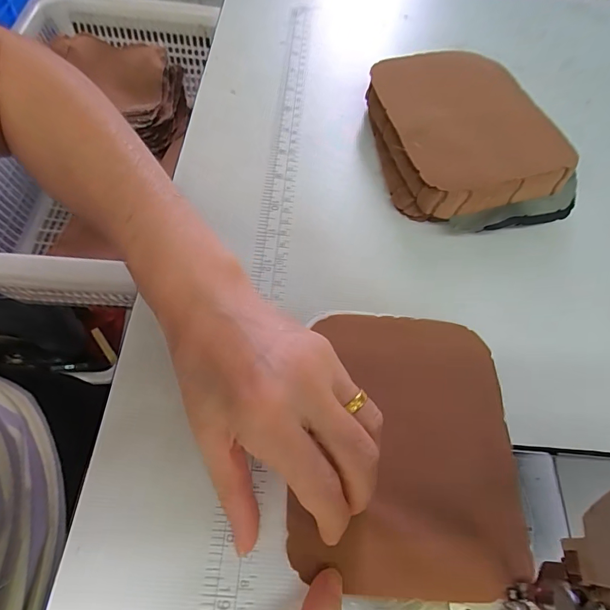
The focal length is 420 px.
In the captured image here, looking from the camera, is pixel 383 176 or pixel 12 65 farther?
pixel 383 176

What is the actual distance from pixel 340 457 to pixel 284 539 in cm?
6.2

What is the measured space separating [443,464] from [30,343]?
815mm

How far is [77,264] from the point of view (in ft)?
1.203

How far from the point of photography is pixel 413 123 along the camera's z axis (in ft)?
0.978

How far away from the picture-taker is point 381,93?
31.5 centimetres

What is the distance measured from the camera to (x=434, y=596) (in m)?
0.190

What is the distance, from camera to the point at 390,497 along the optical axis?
0.207 metres

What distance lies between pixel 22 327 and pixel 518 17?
0.926m

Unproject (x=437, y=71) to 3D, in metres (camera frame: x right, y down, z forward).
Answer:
(0.106, -0.188, 0.335)

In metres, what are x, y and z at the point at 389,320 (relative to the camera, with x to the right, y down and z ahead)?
(0.052, 0.009, 0.257)

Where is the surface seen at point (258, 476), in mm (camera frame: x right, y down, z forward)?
(-23, 86, 209)

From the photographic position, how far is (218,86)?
1.137 ft

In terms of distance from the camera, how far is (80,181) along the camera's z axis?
0.731 feet

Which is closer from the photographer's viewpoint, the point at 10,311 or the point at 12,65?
the point at 12,65

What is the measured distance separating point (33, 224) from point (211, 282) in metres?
0.462

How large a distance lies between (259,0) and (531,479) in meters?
0.588

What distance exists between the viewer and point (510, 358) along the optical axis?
255 millimetres

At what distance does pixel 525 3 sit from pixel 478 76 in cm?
26.0

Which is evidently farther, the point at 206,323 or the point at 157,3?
the point at 157,3

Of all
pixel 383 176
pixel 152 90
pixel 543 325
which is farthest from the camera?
pixel 152 90

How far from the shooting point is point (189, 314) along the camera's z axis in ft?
0.635

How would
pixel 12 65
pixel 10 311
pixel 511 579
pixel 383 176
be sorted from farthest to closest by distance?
1. pixel 10 311
2. pixel 383 176
3. pixel 12 65
4. pixel 511 579
